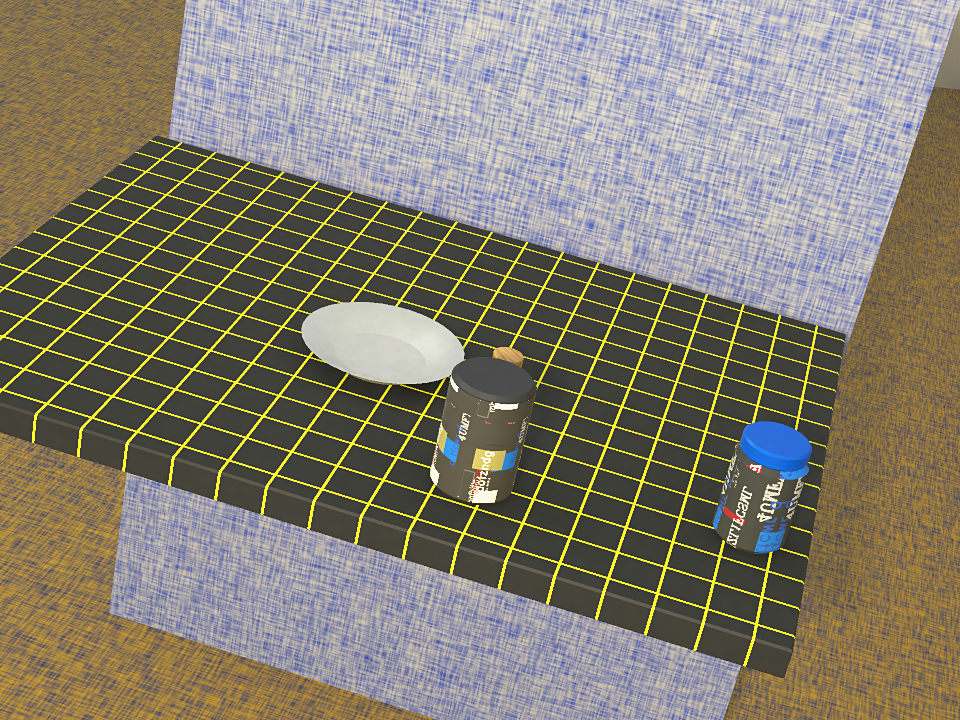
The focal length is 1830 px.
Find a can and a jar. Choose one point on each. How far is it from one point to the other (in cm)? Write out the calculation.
Can: pixel (482, 430), depth ≈ 154.4 cm
Jar: pixel (762, 487), depth ≈ 156.6 cm
Difference in the image plane ≈ 24.4 cm
Depth difference = 156.6 - 154.4 = 2.2 cm
Straight-line distance = sqrt(difference in the image plane^2 + depth difference^2) = sqrt(24.4^2 + 2.2^2) = 24.5 cm
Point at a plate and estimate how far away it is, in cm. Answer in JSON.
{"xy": [382, 343], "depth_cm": 179.9}
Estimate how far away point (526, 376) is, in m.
1.57
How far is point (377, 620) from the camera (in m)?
2.46
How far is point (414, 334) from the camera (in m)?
1.82
